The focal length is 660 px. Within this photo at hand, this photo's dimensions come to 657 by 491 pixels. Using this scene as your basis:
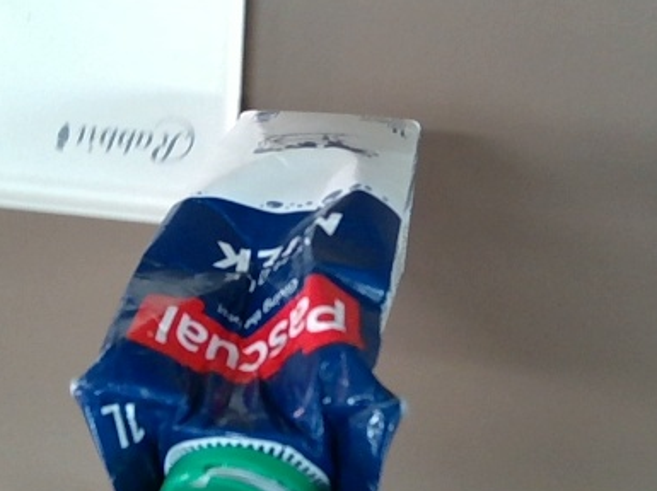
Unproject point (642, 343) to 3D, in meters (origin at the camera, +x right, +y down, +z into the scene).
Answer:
(0.200, 0.063, 0.431)

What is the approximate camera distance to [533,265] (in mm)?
413

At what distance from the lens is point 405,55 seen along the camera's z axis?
0.368 metres

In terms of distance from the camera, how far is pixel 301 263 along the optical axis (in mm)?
141

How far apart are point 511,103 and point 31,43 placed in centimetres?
27.9

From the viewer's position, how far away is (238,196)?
172 mm

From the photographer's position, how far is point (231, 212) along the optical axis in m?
0.167

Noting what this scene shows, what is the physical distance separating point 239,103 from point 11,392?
28.7cm

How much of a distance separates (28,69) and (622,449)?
462mm

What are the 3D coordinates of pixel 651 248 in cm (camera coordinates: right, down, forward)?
(19.3, 0.1, 40.4)

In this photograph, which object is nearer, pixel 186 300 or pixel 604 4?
pixel 186 300

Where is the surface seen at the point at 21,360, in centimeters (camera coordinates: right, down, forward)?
(-22.4, 8.4, 46.9)

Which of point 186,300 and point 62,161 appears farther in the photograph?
point 62,161

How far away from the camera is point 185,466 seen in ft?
0.364

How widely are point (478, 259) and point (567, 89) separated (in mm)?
112

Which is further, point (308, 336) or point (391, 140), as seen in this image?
point (391, 140)

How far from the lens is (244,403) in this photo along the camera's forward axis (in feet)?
0.388

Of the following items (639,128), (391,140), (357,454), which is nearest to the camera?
(357,454)

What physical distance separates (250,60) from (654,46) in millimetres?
219

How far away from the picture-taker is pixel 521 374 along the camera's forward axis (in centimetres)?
44.6

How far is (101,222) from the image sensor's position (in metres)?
0.420

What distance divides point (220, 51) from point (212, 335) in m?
0.277

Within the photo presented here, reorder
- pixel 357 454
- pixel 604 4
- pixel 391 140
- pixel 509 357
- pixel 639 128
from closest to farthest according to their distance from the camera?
pixel 357 454, pixel 391 140, pixel 604 4, pixel 639 128, pixel 509 357
